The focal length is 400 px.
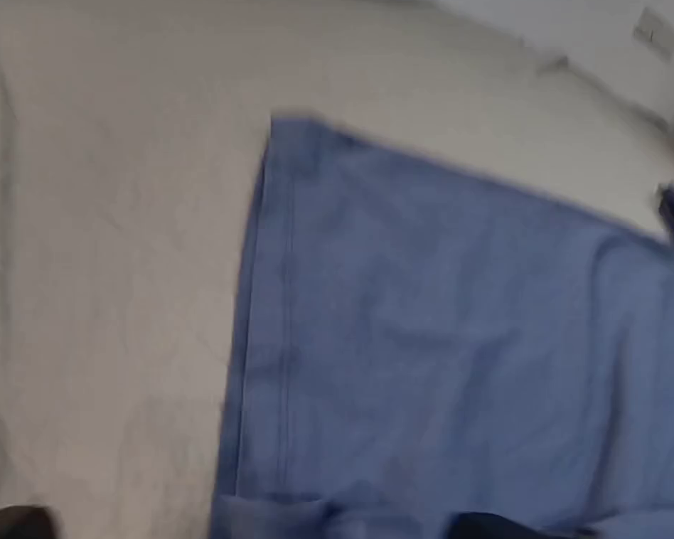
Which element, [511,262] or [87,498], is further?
[511,262]

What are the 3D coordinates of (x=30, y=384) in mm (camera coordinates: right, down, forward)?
(-127, 46, 130)

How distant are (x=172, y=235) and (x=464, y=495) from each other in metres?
0.19

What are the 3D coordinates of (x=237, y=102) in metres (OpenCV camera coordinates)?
(-0.075, -0.137, 0.306)

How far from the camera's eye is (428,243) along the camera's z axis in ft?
0.82

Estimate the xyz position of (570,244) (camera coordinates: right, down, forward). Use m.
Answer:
(0.193, -0.025, 0.305)

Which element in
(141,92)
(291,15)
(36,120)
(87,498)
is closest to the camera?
(87,498)

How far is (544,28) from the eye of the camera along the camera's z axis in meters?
0.95

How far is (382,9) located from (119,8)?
45.9 centimetres

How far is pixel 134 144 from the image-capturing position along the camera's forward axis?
0.24 m

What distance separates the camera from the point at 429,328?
0.21 metres

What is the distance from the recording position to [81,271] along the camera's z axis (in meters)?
0.17

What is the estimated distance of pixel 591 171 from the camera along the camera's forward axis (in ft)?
1.42

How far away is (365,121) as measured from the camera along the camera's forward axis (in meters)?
0.33

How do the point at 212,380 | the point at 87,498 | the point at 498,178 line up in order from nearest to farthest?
the point at 87,498
the point at 212,380
the point at 498,178

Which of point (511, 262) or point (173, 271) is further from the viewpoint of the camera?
point (511, 262)

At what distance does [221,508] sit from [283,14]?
0.60 metres

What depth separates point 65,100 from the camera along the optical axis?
0.27 metres

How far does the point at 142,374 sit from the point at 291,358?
6.5 centimetres

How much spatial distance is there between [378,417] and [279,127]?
8.38 inches

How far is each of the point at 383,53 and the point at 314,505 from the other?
0.50 meters

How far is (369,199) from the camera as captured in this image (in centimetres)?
26.1

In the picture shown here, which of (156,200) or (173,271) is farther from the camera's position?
(156,200)
